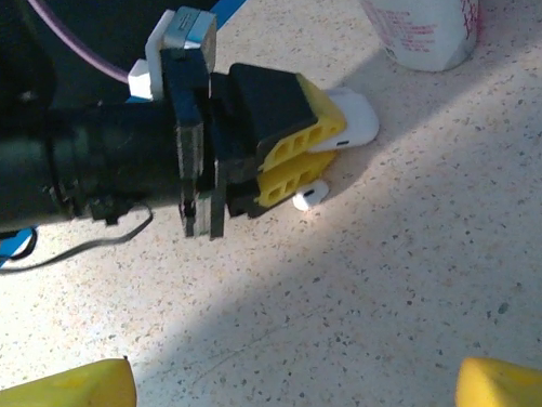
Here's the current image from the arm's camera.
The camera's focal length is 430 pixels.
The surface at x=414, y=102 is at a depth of 11in.
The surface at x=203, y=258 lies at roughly 12in from the camera.
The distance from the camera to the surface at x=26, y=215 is 8in.
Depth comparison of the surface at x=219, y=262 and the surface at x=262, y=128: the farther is the surface at x=219, y=262.
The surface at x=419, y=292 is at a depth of 8in.
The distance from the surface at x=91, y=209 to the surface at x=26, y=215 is 1in.
